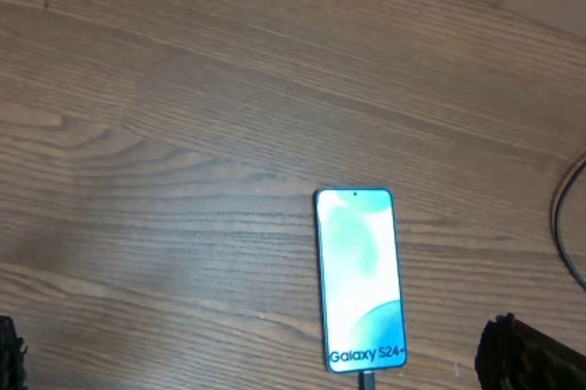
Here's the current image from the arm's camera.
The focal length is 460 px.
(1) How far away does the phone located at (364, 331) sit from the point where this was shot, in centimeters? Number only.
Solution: 39.5
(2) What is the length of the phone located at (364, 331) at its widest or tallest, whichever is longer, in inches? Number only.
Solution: 6.2
